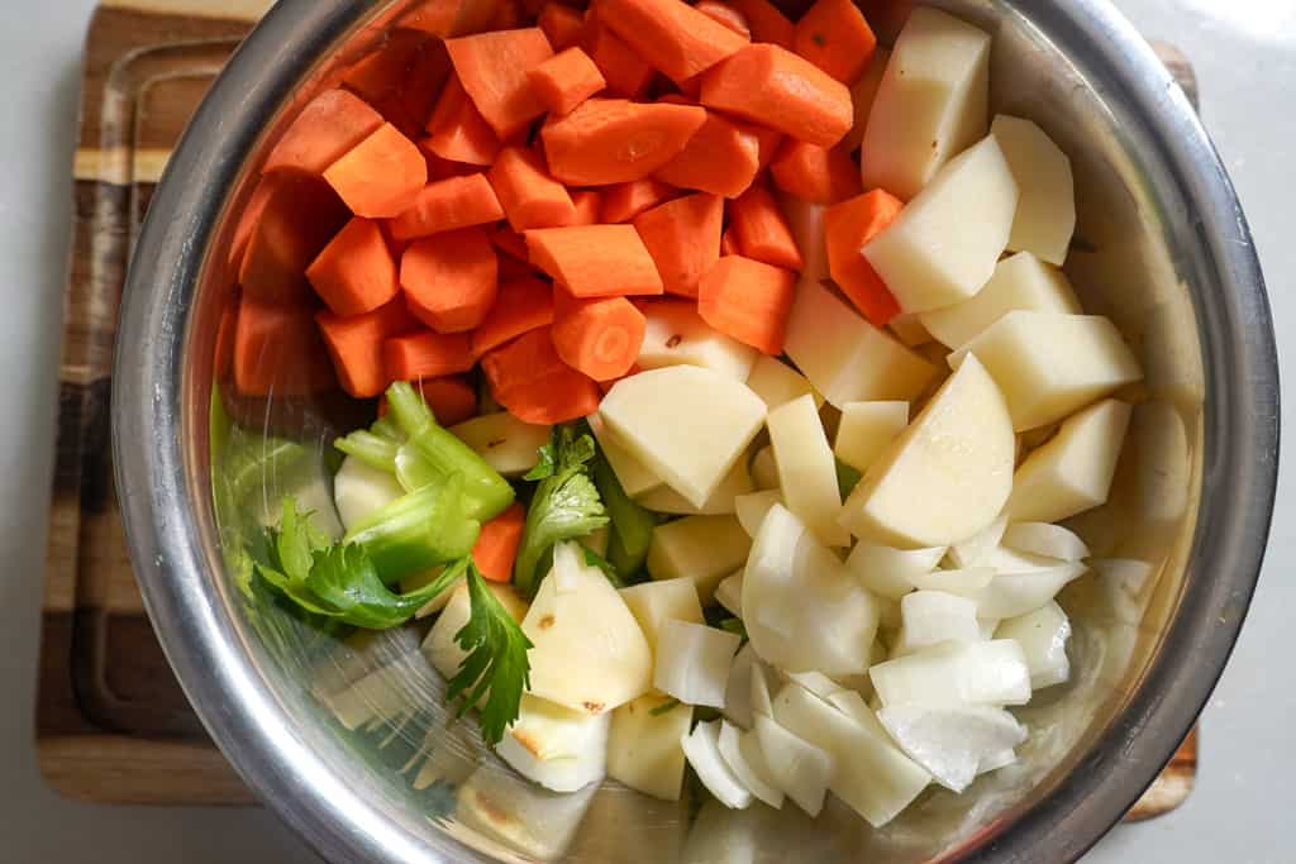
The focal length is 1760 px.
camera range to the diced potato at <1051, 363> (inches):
14.6
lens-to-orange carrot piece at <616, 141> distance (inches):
14.9
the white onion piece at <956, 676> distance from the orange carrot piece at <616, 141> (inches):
5.3
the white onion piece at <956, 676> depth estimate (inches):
14.7
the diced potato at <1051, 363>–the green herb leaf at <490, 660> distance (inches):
5.3
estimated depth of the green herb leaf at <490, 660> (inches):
14.9
